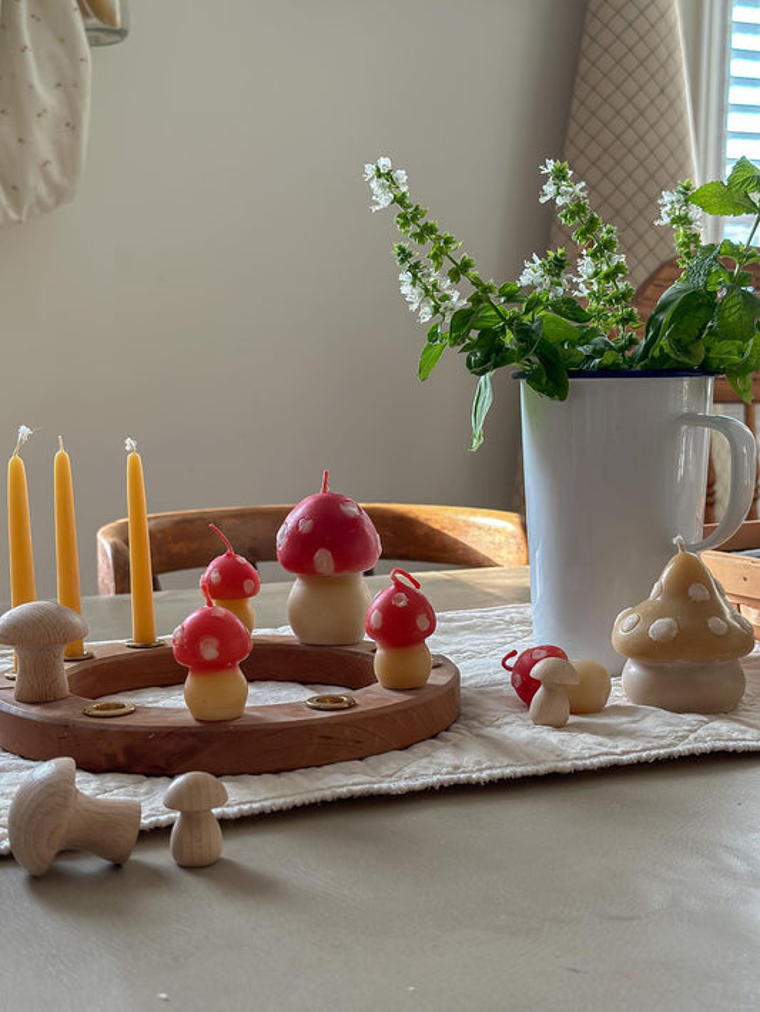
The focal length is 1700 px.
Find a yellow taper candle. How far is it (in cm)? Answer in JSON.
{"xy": [67, 542], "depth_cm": 86.4}
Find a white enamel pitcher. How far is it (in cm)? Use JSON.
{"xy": [618, 495], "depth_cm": 91.0}
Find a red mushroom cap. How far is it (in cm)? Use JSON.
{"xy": [327, 536], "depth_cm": 89.3}
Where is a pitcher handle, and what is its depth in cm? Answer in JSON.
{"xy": [737, 475], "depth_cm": 90.6}
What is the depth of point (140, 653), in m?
0.911
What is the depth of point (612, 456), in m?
0.908
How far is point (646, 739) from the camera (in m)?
0.808
